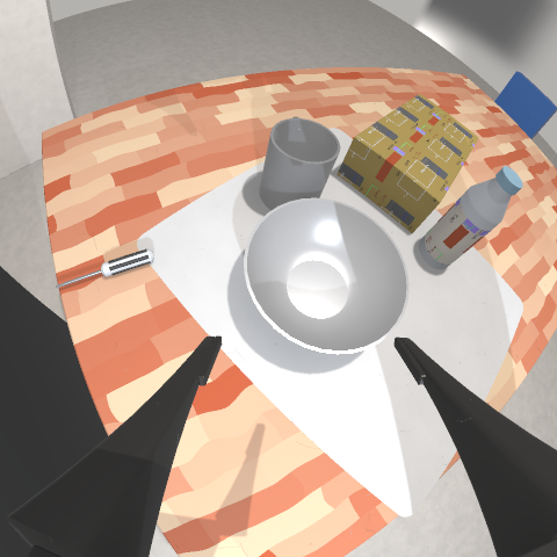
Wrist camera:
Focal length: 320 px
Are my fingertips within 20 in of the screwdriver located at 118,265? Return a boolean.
True
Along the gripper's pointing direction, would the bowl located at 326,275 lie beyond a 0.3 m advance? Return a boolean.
False
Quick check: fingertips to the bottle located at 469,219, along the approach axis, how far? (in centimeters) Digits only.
19.7
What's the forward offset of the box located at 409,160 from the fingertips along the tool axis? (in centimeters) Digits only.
27.8
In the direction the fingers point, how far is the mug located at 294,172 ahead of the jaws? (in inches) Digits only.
8.3
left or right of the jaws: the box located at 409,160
right
